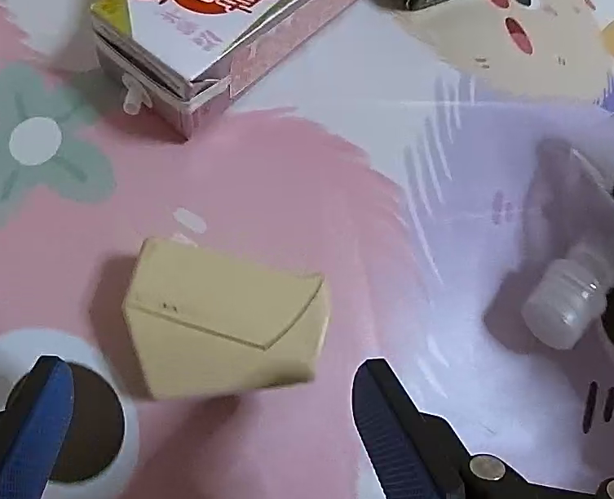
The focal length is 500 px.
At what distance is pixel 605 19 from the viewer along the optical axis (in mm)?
280

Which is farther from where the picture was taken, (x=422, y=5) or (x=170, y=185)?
(x=422, y=5)

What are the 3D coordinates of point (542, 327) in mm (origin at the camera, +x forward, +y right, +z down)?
(184, 96, 31)

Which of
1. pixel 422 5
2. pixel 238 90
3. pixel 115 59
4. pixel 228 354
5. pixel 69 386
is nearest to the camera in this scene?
pixel 69 386

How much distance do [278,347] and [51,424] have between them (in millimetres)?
68

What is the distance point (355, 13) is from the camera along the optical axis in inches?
8.58

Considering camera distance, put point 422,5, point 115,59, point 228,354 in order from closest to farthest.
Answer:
point 228,354, point 115,59, point 422,5

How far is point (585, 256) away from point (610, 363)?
0.05 meters

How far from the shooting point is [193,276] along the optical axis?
0.14 meters

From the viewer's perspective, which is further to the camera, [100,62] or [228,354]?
[100,62]

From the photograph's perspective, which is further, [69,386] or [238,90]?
[238,90]

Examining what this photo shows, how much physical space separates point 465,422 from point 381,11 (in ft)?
0.61

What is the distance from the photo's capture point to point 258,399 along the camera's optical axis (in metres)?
0.16

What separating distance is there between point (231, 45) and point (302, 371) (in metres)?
0.10

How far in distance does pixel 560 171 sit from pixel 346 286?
129mm

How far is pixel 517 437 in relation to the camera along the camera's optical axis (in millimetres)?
177

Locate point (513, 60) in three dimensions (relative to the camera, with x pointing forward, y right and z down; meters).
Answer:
(0.236, 0.112, -0.096)

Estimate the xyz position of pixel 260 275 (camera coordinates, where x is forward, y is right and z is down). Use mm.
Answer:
(146, -13, 8)

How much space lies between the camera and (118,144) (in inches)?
6.81

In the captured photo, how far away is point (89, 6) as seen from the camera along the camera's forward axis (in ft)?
0.62

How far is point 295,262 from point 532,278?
104 mm

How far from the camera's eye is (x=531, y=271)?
0.20 meters

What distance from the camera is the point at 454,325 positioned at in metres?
0.18
